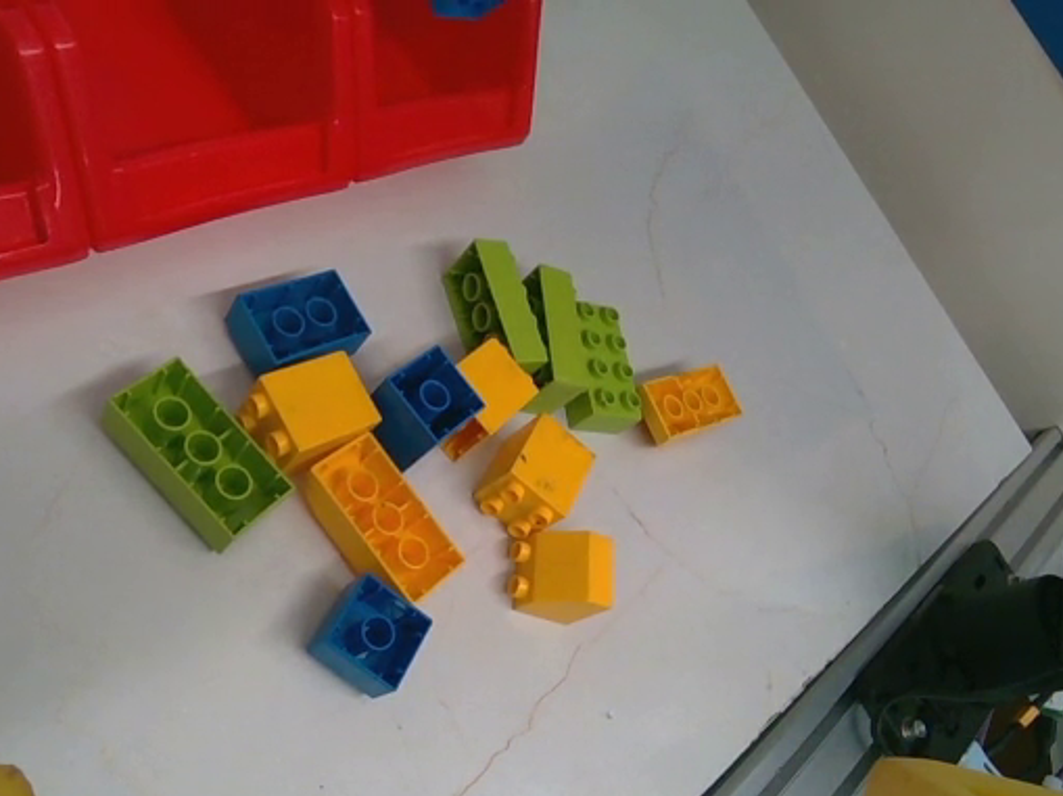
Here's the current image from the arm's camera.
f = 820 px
If y increases upward from the bottom of the image, is the y of the small blue brick seen at (370, 638) minus the y of the long lime green brick seen at (170, 427) positive or negative?
=> negative
Tapping the orange-yellow brick seen at (370, 510) on its right side as the camera sees it: will that move the orange-yellow brick seen at (370, 510) away from the long lime green brick seen at (170, 427)?
=> no
Starting above the orange-yellow brick seen at (370, 510), does the gripper need to move left in the image to reach the long lime green brick seen at (170, 427)?
=> yes
After applying np.flipud to the image, which would appear lower, the small blue brick seen at (370, 638) or the orange-yellow brick seen at (370, 510)?
=> the orange-yellow brick
